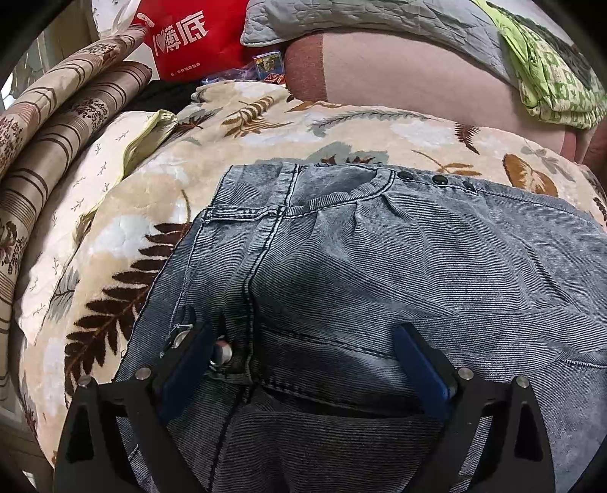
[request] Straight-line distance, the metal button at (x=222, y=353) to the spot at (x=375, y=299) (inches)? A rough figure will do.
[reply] Just about 3 in.
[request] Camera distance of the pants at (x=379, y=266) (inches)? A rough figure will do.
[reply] Close to 5 in.
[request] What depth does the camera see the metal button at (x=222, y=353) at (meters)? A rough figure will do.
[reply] The camera is 0.10 m from the metal button at (x=222, y=353).
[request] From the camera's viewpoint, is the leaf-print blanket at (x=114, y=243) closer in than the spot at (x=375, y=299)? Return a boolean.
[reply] False
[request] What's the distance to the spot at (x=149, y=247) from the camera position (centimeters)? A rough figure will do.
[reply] 16 cm from the camera.
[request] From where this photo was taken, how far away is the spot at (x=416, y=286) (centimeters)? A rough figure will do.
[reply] 11 cm or so.
